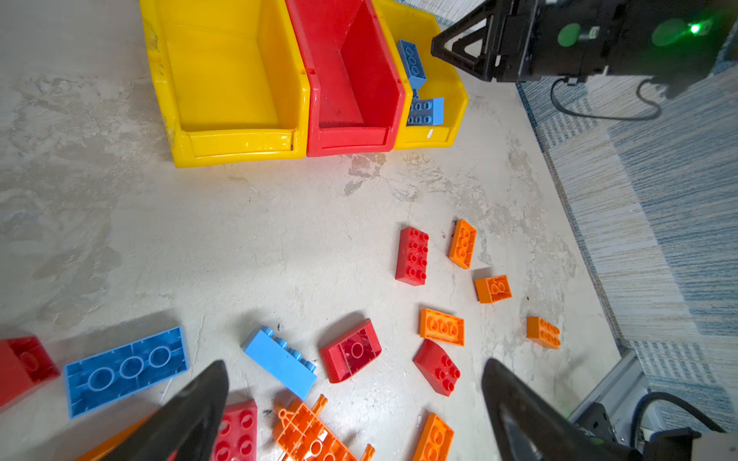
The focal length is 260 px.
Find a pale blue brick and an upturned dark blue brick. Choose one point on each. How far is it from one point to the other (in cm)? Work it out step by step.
Pale blue brick: pixel (279, 363), depth: about 21.1 cm
Upturned dark blue brick: pixel (125, 367), depth: about 17.9 cm
Difference in the image plane: about 9.8 cm
Depth difference = 21.1 - 17.9 = 3.2 cm
Distance = sqrt(difference in the image plane^2 + depth difference^2) = sqrt(9.8^2 + 3.2^2) = 10.3 cm
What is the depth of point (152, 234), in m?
0.221
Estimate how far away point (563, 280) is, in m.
0.490
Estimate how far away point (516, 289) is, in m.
0.419
